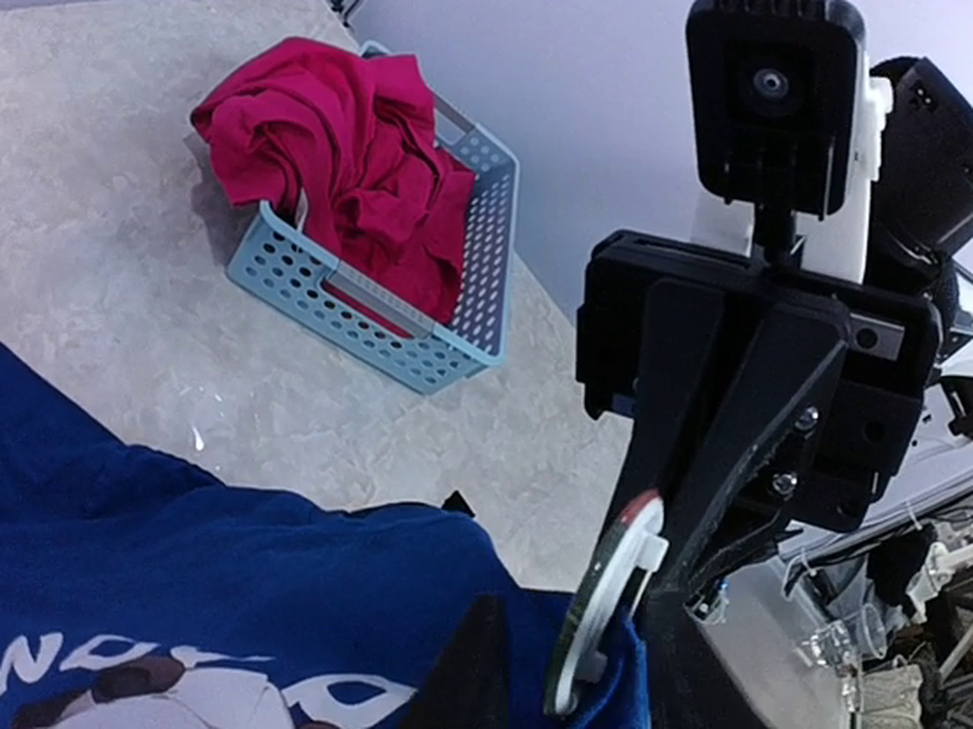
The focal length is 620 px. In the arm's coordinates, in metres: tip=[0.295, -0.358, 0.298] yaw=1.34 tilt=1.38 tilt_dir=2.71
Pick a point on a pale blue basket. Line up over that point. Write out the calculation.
Pale blue basket: pixel (279, 265)
Going straight down, the gripper lands at: (158, 690)
Offset right in the picture ≈ -0.035 m, after correcting for the viewing angle (in raw pixels, the point is right of the landing spot)
Offset up in the picture ≈ 0.268 m
Picture right, in the arm's axes = (cos(yaw), sin(yaw)) = (cos(1.34), sin(1.34)) = (0.229, 0.973)
Picture up, in the arm's axes = (-sin(yaw), cos(yaw)) = (-0.973, 0.229)
Move = offset right * picture right + offset up * picture up = -0.035 * (0.229, 0.973) + 0.268 * (-0.973, 0.229) = (-0.269, 0.027) m
Goal = tip + move = (0.295, -0.358) + (-0.269, 0.027) = (0.026, -0.331) m
Distance to move = sqrt((-0.269)^2 + 0.027^2) = 0.270 m
Lined up before moving (within 0.02 m)? 0.270 >= 0.02, so no
